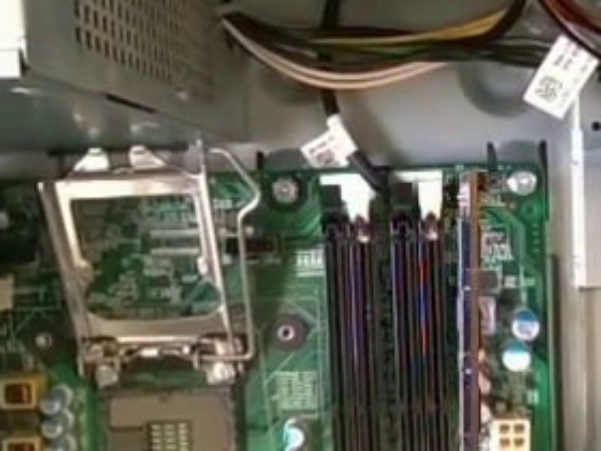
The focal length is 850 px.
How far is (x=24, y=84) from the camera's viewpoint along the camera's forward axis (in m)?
0.130

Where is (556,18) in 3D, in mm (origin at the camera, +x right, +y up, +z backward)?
(64, 52, -206)

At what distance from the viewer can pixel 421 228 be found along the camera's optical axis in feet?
0.825

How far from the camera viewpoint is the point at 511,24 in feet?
0.813

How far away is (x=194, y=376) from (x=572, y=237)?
0.410 feet

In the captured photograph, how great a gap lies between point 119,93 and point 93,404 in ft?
0.462

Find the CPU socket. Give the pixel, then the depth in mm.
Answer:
[166, 301], 266 mm

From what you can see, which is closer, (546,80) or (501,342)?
(546,80)

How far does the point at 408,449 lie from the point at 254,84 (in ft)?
0.402

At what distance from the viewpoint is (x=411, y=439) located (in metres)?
0.255

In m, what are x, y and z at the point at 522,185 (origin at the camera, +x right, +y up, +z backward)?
(0.067, 0.012, -0.252)

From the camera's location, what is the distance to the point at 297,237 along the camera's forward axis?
0.261 metres

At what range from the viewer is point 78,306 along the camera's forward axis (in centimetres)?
26.1

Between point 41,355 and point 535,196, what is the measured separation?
160 mm

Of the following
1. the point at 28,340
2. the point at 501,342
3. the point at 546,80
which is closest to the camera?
the point at 546,80

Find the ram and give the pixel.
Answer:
[475, 342]

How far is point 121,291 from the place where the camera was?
26.8cm

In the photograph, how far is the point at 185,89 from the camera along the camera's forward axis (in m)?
0.207
